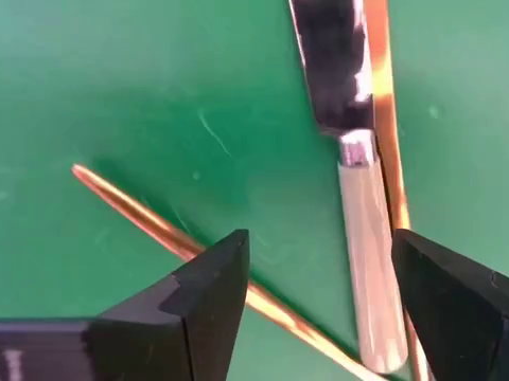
Along the approach vector, what's the offset from the TCP to the knife at column 354, row 191? Answer in a sentence.
Answer:
Only counting the approach direction, the knife at column 354, row 191 is forward of the fingertip plane by 13 mm.
Which way, and how far, should the hand shift sideways to be centered on the knife at column 354, row 191? Answer in a sentence.
Answer:
Measured left/right from the fingertips, the knife at column 354, row 191 sits 9 mm right.
